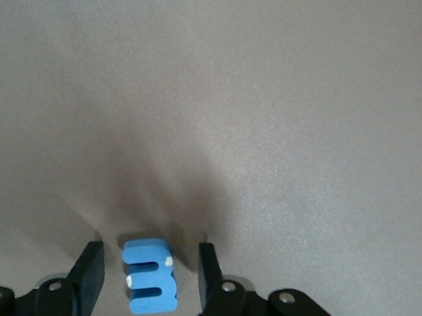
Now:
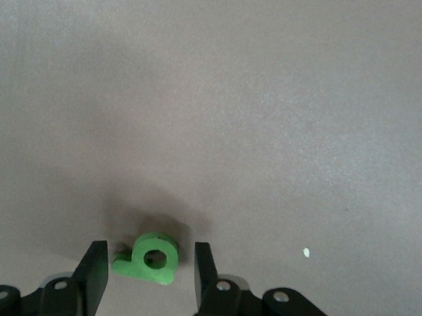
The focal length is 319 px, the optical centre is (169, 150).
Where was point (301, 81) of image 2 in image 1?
[315, 267]
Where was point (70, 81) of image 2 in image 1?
[110, 182]
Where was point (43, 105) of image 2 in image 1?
[74, 192]
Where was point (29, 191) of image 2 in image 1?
[26, 260]
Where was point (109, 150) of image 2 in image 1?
[118, 255]
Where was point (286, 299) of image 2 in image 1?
on the gripper
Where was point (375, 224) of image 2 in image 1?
out of view
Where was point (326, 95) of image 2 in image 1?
[331, 286]
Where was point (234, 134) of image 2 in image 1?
hidden
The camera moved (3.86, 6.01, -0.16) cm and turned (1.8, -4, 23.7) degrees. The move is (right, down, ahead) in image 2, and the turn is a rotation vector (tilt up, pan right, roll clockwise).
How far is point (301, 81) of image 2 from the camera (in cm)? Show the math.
Match in image 1: (315, 267)
Lens distortion: small
With the camera's turn undone = (315, 267) rotated by (-1.8, 4, -23.7) degrees = (383, 206)
Parallax in y = 206 - 81 = 125 px
Pixels from centre = 206 - 150 = 56 px
Depth = (focal length × move down - pixels from centre × move ahead) / parallax = (319 × 6.01 - 56 × (-0.16)) / 125 = (1917.19 - (-8.96)) / 125 = 1926.15 / 125 = 15.4 cm
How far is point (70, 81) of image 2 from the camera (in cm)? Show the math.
Match in image 1: (110, 182)
Lens distortion: small
With the camera's turn undone = (110, 182) rotated by (-1.8, 4, -23.7) degrees = (152, 208)
Parallax in y = 208 - 81 = 127 px
Pixels from centre = 208 - 150 = 58 px
Depth = (focal length × move down - pixels from centre × move ahead) / parallax = (319 × 6.01 - 58 × (-0.16)) / 127 = (1917.19 - (-9.28)) / 127 = 1926.47 / 127 = 15.2 cm
